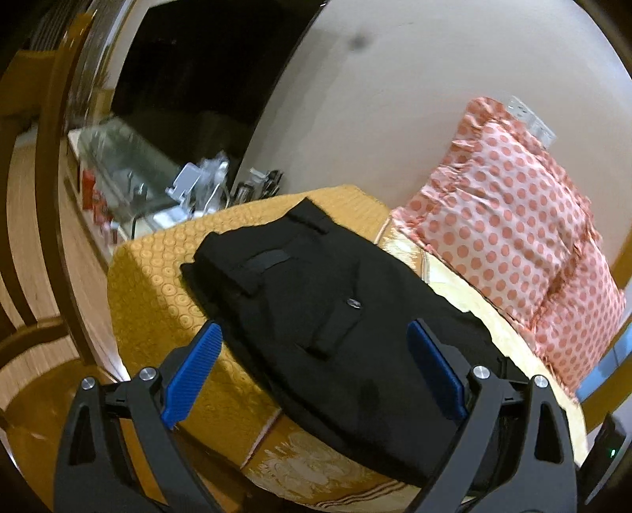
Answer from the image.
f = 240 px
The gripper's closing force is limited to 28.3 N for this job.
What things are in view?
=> A black garment on a yellow cover, polka-dot pillows, a wooden chair, a cluttered glass-topped table, a dark screen and a gripper with blue pads.
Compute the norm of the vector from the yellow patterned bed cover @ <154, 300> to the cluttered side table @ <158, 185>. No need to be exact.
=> 0.80 meters
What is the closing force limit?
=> 28.3 N
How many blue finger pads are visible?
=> Two
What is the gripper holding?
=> Nothing is gripped
